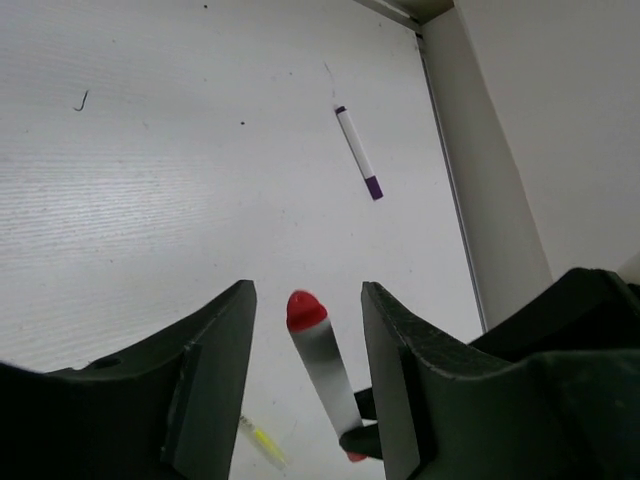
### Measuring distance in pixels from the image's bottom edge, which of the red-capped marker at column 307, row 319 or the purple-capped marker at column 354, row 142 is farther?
the purple-capped marker

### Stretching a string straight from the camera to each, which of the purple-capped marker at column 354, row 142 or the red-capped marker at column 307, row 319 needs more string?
the purple-capped marker

